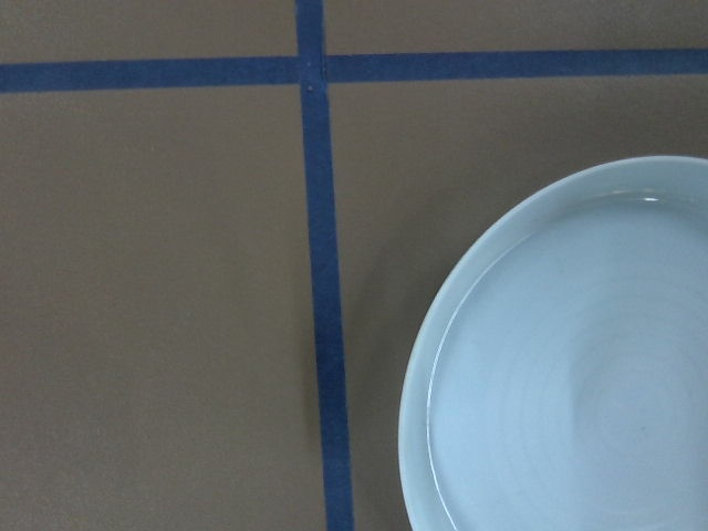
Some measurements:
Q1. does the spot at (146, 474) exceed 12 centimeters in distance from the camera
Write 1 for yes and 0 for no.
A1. 1

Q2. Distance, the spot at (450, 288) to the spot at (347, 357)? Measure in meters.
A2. 0.045 meters.

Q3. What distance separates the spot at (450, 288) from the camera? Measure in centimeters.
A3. 17.7 centimeters.

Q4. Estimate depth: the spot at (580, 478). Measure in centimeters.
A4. 18.9 centimeters.

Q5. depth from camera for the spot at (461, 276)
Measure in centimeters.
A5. 17.7 centimeters.

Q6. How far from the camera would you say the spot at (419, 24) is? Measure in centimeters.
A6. 18.6 centimeters.

